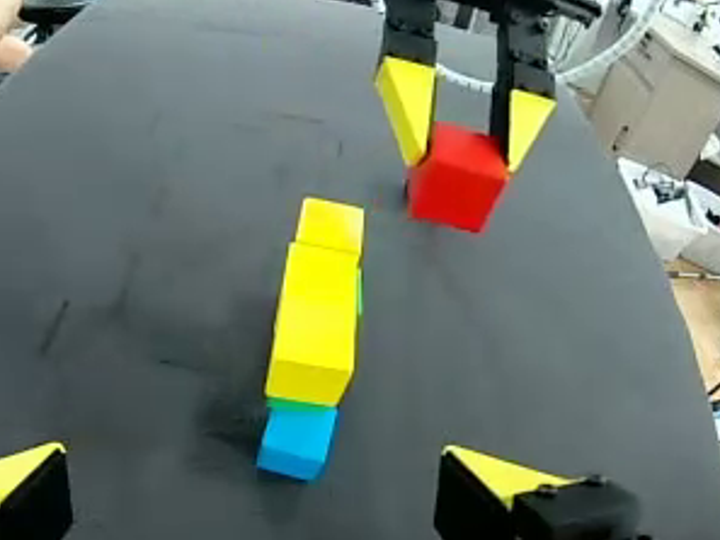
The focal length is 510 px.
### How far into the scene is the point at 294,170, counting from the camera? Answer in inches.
15.8 inches

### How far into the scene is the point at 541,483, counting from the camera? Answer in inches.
3.4 inches

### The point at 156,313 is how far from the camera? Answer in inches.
11.1 inches

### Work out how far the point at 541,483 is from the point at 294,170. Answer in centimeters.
34.8 centimeters

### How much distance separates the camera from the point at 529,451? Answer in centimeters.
28.9 centimeters

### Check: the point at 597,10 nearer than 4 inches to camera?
no

